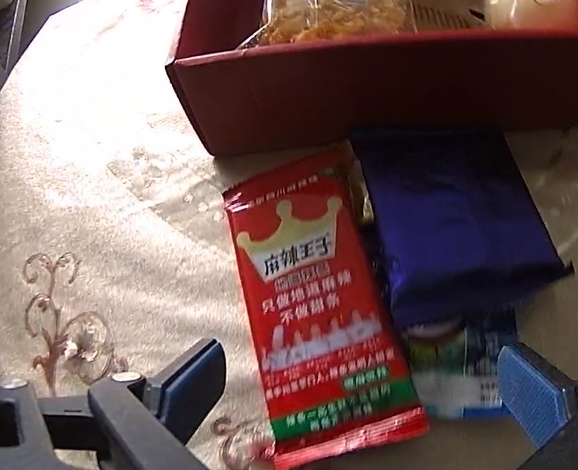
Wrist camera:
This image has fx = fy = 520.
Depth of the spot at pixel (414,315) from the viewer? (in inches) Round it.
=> Around 7 inches.
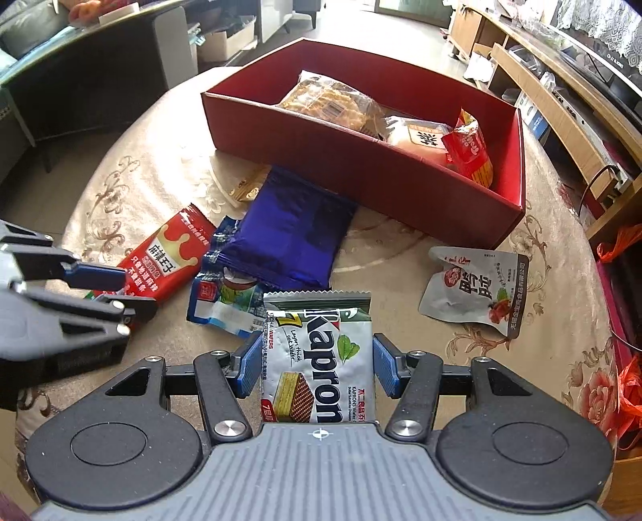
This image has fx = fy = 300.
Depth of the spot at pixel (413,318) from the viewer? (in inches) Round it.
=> Around 8 inches.
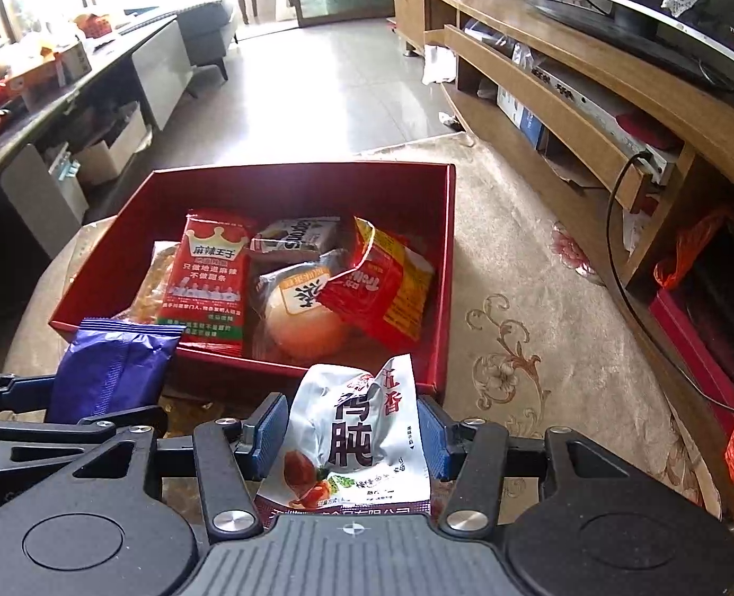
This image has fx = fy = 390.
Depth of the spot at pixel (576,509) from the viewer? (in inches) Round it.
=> Around 2 inches.
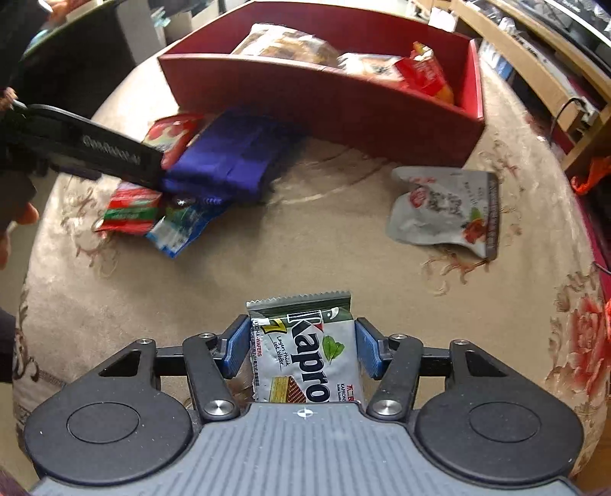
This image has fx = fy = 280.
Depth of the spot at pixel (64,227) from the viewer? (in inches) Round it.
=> Around 8 inches.
